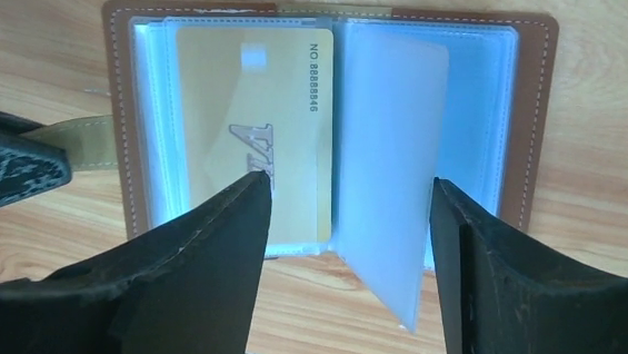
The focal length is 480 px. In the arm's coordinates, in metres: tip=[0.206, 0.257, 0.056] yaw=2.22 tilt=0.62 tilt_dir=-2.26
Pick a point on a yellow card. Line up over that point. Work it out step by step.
Yellow card: pixel (255, 71)
Spot straight below the gripper: (357, 167)
Error right in the picture ≈ -0.036 m
Error up in the picture ≈ 0.031 m
Picture right, in the arm's axes = (cos(yaw), sin(yaw)) = (cos(2.22), sin(2.22)) = (-0.605, 0.797)
Picture up, in the arm's axes = (-sin(yaw), cos(yaw)) = (-0.797, -0.605)
Move = error right × picture right + error up × picture up = -0.036 × (-0.605, 0.797) + 0.031 × (-0.797, -0.605) = (-0.003, -0.047) m
Goal = tip + move = (0.206, 0.257) + (-0.003, -0.047) = (0.203, 0.210) m
Distance to move = √((-0.003)² + (-0.047)²) = 0.047 m
Lined up before the move (within 0.02 m)? 0.047 ≥ 0.02, so no
